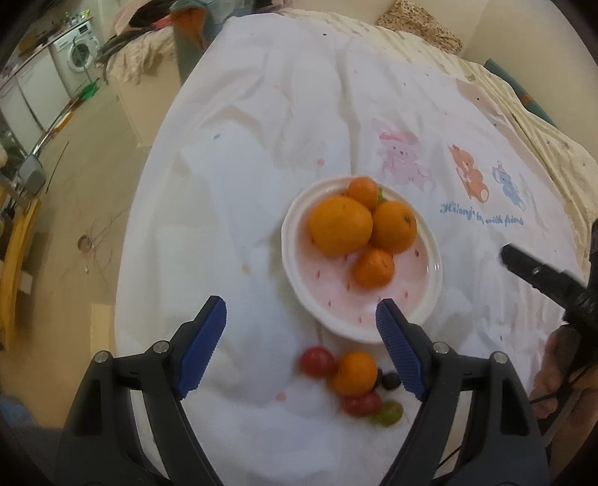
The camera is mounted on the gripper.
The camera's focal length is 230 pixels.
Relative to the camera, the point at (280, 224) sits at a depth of 24.4 centimeters.
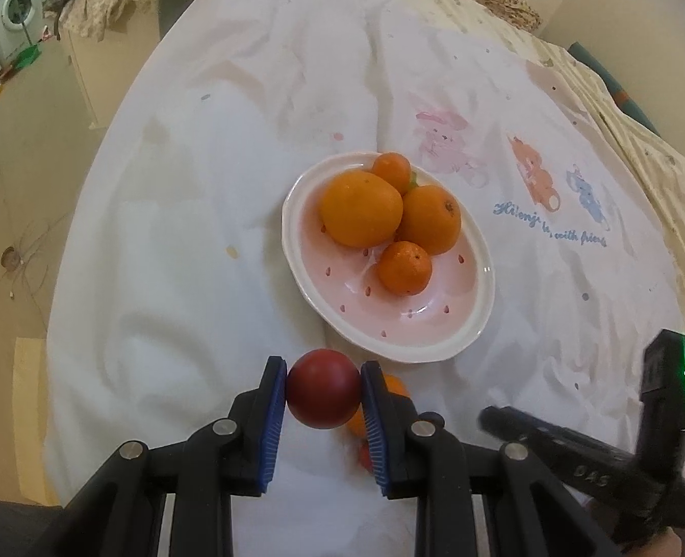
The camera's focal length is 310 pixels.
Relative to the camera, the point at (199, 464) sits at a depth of 5.8 centimeters.
